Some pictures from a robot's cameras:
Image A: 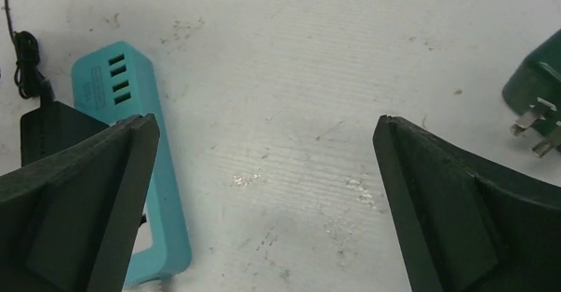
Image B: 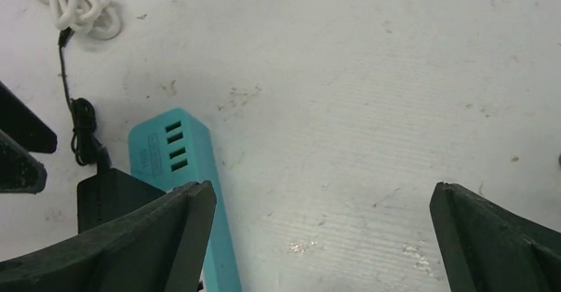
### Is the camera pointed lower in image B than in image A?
No

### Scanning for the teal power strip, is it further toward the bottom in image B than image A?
Yes

